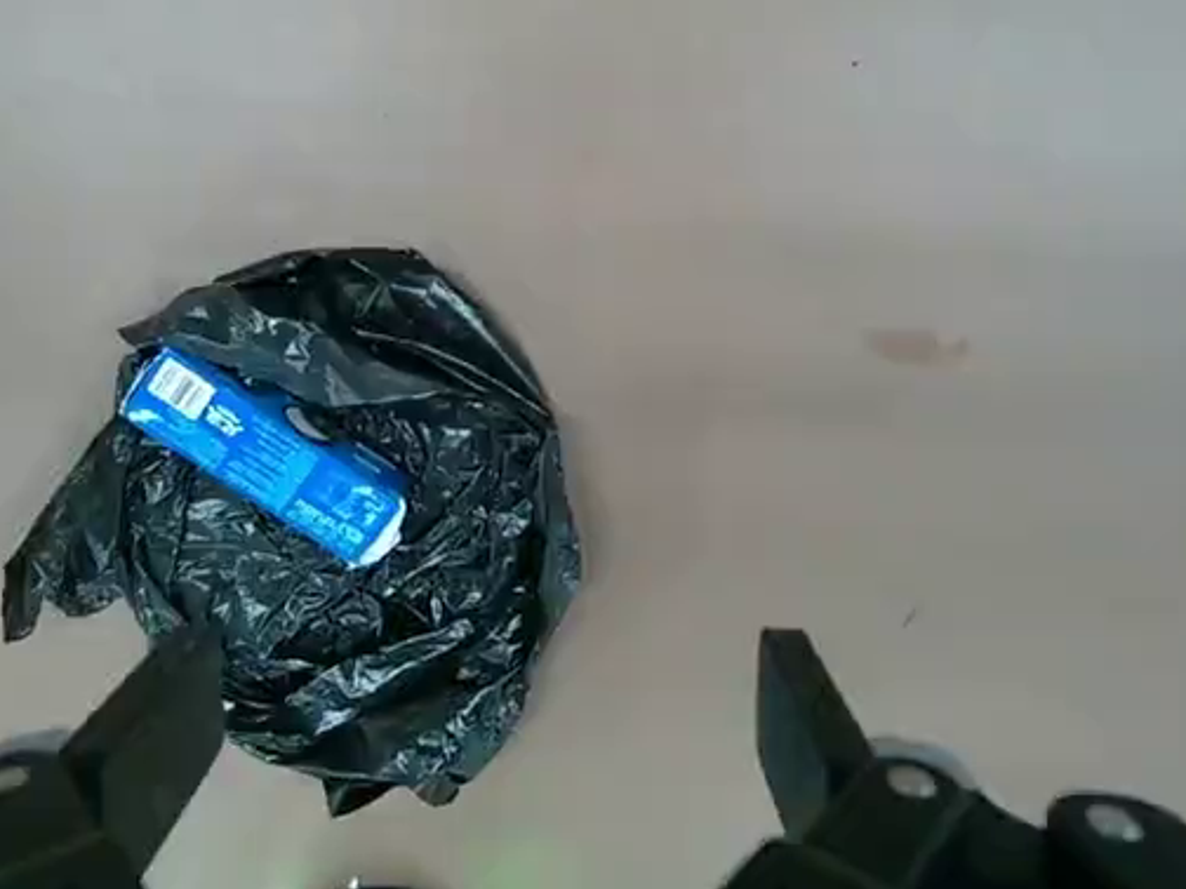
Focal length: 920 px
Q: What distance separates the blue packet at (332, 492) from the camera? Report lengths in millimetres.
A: 574 mm
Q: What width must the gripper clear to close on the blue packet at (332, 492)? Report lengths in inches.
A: 2.1 in
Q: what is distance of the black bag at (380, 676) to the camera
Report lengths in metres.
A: 0.632 m
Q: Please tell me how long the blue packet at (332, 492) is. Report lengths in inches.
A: 7.3 in
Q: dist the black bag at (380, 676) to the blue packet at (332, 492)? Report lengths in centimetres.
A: 15.0 cm
